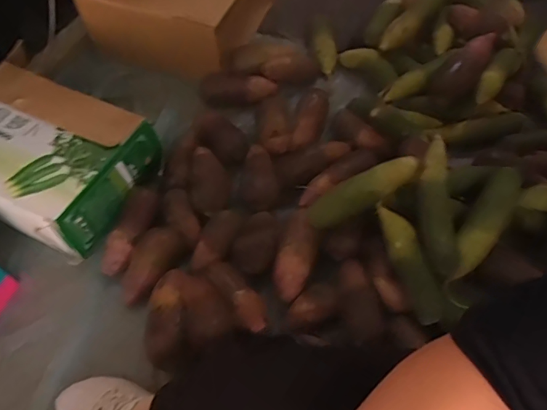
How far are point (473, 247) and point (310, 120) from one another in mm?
427

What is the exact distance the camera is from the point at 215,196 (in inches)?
35.04

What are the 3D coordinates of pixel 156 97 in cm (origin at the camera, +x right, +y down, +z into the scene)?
(-28.7, -26.4, 112.5)

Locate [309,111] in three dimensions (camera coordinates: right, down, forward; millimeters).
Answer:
(78, -203, 988)

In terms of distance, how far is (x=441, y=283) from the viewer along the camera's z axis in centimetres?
71.8

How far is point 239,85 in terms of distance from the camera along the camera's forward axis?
3.464 ft

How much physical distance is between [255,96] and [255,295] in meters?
0.486

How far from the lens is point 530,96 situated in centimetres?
102.5

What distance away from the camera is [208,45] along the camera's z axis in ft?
3.309

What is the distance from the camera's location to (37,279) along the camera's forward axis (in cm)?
83.0

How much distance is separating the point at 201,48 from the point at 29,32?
42.5 cm

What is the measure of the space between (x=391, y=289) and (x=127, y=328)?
1.474 feet

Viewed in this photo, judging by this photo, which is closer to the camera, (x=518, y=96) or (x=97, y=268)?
(x=97, y=268)

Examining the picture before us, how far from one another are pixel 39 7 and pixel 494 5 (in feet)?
3.461

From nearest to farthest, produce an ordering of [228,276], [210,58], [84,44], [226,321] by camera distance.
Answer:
1. [226,321]
2. [228,276]
3. [210,58]
4. [84,44]

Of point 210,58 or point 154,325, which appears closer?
point 154,325

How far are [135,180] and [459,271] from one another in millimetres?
603

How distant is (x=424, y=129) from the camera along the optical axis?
97.1 cm

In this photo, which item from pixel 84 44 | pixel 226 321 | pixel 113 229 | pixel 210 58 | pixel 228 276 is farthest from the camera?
pixel 84 44

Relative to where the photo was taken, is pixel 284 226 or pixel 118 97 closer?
pixel 284 226

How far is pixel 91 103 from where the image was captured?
2.958ft

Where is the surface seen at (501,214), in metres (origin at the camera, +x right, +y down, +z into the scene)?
(0.387, 0.016, 0.777)

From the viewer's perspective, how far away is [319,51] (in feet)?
3.623
